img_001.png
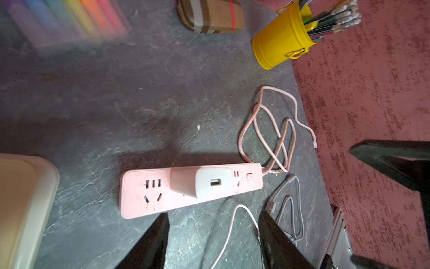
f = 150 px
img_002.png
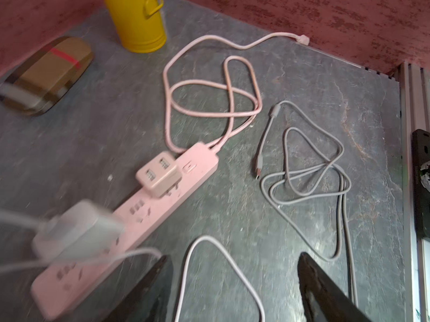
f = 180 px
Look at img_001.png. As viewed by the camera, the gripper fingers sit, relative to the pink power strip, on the right.
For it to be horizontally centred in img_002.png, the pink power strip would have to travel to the right.
